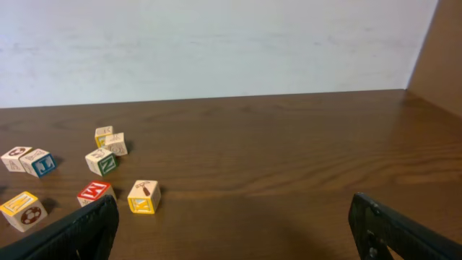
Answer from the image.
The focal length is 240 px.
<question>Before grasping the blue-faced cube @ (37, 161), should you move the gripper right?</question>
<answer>No</answer>
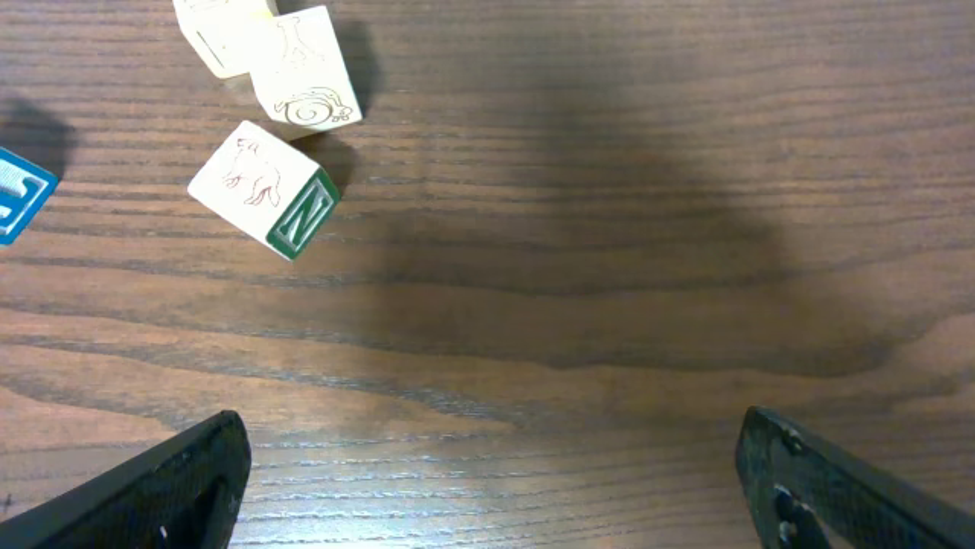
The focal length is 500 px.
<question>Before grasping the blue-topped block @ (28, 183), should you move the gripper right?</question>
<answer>No</answer>
